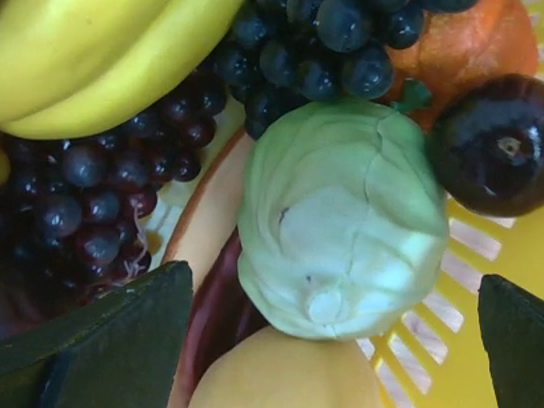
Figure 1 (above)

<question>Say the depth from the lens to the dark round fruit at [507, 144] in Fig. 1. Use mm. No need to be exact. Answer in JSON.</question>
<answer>{"result_mm": 166}</answer>
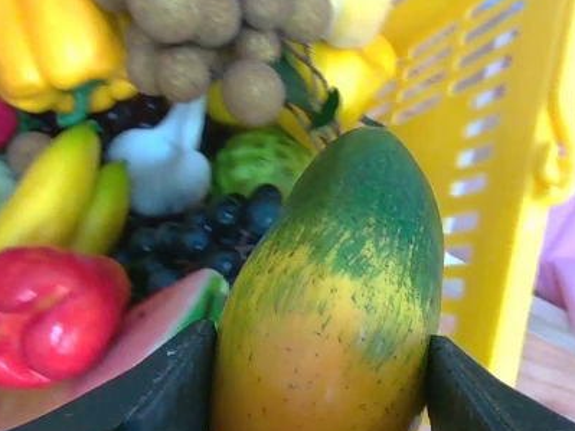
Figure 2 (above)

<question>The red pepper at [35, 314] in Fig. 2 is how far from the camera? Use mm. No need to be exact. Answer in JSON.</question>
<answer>{"result_mm": 220}</answer>
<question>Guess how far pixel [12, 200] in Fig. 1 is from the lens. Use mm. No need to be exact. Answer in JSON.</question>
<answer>{"result_mm": 246}</answer>
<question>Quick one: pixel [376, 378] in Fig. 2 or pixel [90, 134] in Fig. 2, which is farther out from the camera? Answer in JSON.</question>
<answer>{"result": "pixel [90, 134] in Fig. 2"}</answer>
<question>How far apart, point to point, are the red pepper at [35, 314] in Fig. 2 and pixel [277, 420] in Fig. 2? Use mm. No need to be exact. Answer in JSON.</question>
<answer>{"result_mm": 146}</answer>
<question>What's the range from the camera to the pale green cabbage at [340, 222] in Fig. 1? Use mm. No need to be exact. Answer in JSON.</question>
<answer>{"result_mm": 173}</answer>
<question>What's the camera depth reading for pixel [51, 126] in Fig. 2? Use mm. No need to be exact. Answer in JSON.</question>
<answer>{"result_mm": 309}</answer>
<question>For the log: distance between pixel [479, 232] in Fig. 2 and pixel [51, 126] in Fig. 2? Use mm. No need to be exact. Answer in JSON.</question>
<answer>{"result_mm": 225}</answer>
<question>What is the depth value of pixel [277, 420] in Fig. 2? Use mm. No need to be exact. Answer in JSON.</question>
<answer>{"result_mm": 110}</answer>
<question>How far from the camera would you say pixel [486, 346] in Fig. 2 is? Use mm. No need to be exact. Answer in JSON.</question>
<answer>{"result_mm": 210}</answer>
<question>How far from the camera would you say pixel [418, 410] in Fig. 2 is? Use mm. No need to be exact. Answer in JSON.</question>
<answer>{"result_mm": 125}</answer>
